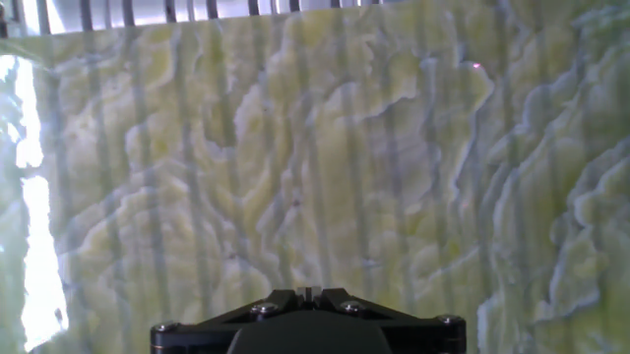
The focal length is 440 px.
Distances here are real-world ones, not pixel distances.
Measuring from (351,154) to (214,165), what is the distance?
13.6 cm

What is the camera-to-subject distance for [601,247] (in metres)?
0.457

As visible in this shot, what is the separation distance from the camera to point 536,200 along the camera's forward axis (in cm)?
45.2

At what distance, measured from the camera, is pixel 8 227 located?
426 millimetres

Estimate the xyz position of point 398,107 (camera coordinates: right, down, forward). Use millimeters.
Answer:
(80, -65, 443)

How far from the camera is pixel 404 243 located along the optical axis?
1.465ft

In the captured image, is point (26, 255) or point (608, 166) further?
point (608, 166)

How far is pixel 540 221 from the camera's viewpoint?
453 mm

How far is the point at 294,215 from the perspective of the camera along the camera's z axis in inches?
17.34

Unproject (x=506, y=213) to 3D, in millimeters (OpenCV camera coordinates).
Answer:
(190, 41, 450)

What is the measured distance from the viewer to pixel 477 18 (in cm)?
44.5

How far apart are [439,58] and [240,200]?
0.242 metres

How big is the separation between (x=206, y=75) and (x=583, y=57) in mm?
378

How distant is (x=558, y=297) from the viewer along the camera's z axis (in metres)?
0.456

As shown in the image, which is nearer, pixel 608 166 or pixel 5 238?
pixel 5 238

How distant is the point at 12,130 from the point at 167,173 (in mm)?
151

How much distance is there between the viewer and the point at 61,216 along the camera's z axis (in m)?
0.429

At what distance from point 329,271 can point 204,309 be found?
128 millimetres

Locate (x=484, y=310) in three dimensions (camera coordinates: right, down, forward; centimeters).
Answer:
(16.9, 13.9, 45.2)

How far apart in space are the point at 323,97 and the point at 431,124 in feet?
0.366
